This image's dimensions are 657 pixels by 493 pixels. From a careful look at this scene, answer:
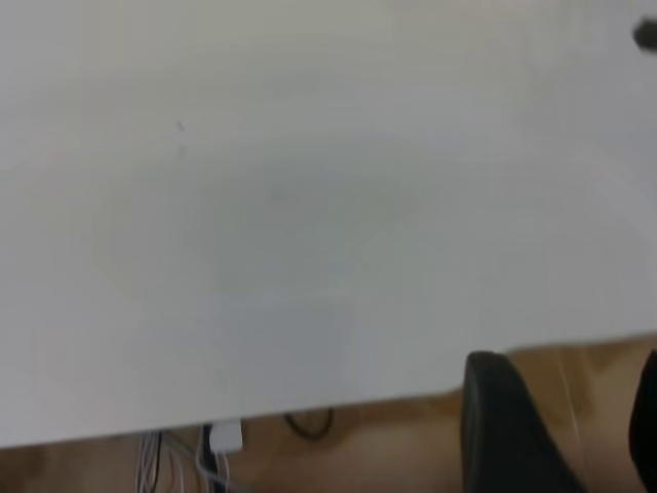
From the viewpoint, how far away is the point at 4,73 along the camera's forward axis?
538 mm

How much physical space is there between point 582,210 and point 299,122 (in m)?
0.239

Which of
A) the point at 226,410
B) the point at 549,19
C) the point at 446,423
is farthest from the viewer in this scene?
the point at 446,423

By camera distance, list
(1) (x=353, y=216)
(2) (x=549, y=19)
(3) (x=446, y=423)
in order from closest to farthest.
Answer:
1. (1) (x=353, y=216)
2. (2) (x=549, y=19)
3. (3) (x=446, y=423)

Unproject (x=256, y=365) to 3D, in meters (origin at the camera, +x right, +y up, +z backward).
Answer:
(-0.060, -0.083, -0.471)

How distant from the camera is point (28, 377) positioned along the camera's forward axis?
470 millimetres

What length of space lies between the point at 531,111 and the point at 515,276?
143 mm

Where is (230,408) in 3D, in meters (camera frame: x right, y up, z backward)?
(-0.077, -0.113, -0.463)

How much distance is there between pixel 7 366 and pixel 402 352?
0.295 meters

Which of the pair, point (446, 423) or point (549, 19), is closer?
point (549, 19)

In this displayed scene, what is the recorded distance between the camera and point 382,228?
500mm

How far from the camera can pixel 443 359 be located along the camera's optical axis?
1.547 ft

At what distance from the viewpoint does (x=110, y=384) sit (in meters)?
0.468

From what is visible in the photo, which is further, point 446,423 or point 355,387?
point 446,423

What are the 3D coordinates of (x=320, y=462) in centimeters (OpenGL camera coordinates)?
(-3.0, -42.6, -128.9)

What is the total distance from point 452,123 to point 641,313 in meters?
0.208

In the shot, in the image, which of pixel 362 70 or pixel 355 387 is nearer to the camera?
pixel 355 387

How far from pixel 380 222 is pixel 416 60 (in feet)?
0.489

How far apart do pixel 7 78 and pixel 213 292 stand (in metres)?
0.259

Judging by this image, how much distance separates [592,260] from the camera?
0.491 meters

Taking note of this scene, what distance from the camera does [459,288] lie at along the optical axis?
48.6cm

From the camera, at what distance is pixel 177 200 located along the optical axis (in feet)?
1.663

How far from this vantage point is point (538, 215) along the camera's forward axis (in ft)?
1.646
